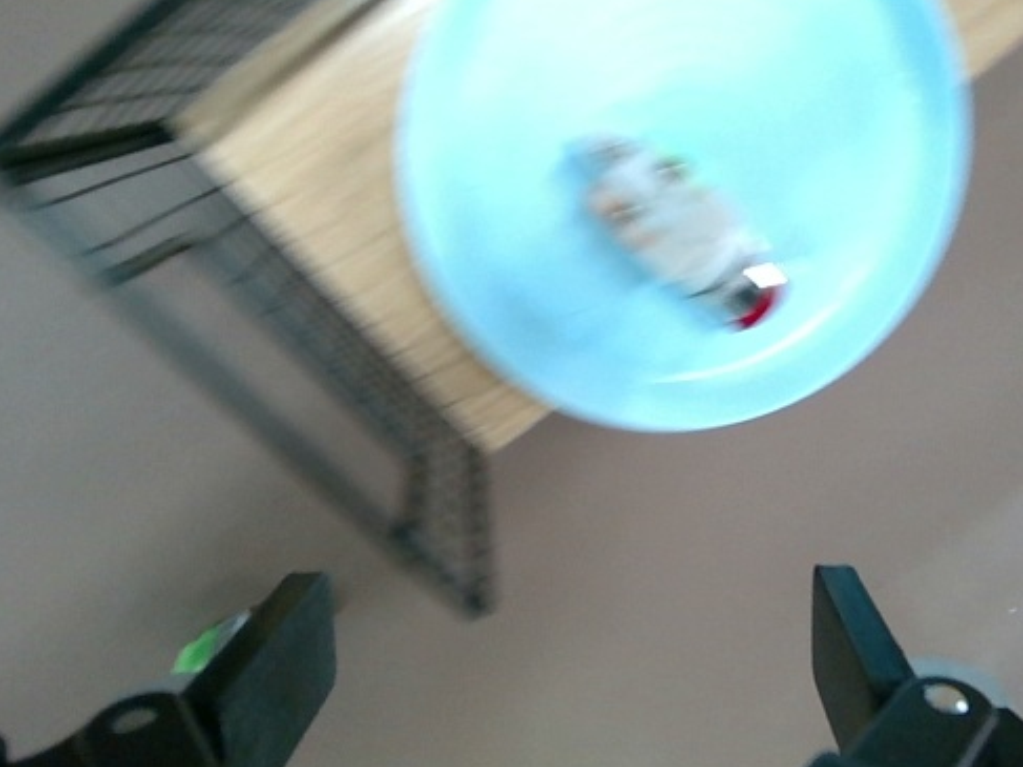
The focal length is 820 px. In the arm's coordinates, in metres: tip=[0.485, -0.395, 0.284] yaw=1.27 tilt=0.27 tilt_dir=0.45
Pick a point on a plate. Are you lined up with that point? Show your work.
Plate: pixel (708, 7)
Going straight down, the gripper lands at: (533, 371)
Offset right in the image ≈ 0.064 m
Offset up in the image ≈ 0.117 m
Image right, in the arm's axes = (cos(yaw), sin(yaw)) = (cos(1.27), sin(1.27)) = (0.296, 0.955)
Image up, in the arm's axes = (-sin(yaw), cos(yaw)) = (-0.955, 0.296)
Move = offset right × image right + offset up × image up = 0.064 × (0.296, 0.955) + 0.117 × (-0.955, 0.296) = (-0.093, 0.096) m
New position = tip + move = (0.485, -0.395) + (-0.093, 0.096) = (0.392, -0.299) m
Distance to move = √((-0.093)² + 0.096²) = 0.134 m
Lined up (within 0.02 m)? 0.134 ≥ 0.02, so no
